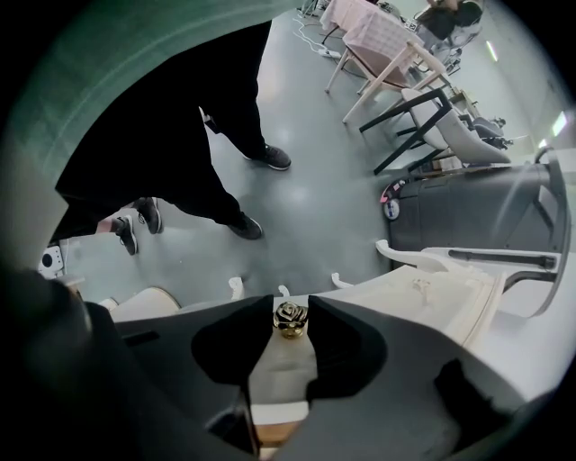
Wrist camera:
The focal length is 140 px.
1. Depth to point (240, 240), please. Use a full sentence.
The estimated depth of point (240, 240) from the camera is 0.748 m.
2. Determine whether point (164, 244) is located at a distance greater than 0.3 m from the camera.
yes
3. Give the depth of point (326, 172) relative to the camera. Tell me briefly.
The scene depth at point (326, 172) is 0.791 m.
